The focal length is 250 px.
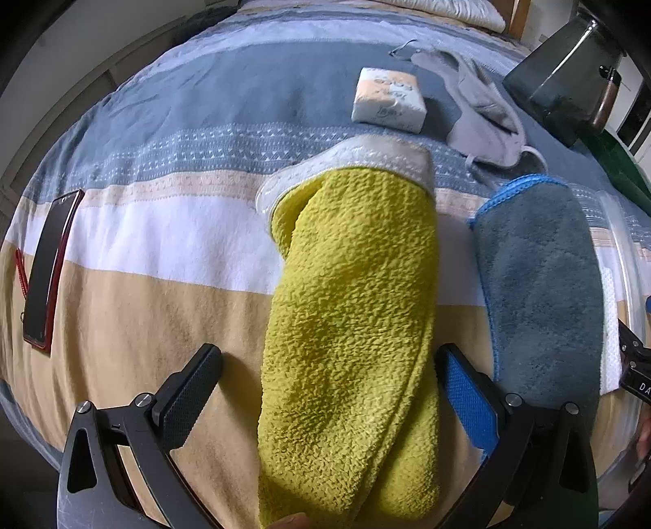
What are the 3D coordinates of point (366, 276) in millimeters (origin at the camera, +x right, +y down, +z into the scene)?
(12, 0, 77)

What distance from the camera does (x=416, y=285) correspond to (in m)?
0.08

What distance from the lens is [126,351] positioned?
0.09 meters

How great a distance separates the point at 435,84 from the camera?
18.2cm

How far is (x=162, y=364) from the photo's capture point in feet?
0.30

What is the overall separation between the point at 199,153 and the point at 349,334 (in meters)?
0.15

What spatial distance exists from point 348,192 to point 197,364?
0.08m

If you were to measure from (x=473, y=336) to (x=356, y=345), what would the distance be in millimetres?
67

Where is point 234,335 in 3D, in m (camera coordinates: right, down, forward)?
(-0.038, 0.025, 0.098)

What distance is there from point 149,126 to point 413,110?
232 millimetres

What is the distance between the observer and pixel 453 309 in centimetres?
10.8

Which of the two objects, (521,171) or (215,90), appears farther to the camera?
(215,90)

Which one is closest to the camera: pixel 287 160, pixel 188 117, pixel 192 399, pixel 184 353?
pixel 192 399

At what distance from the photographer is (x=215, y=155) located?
136 millimetres

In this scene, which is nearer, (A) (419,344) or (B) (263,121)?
(A) (419,344)

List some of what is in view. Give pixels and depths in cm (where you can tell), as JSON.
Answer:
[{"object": "red case", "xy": [49, 268]}, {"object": "grey drawstring pouch", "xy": [480, 109], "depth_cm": 16.0}, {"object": "white band", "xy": [366, 150]}, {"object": "striped bedspread", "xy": [162, 227], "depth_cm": 11.7}, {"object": "wrapped tissue pack", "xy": [388, 99], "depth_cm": 12.6}]

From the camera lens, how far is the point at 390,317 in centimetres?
7.6

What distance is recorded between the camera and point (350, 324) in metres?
0.08
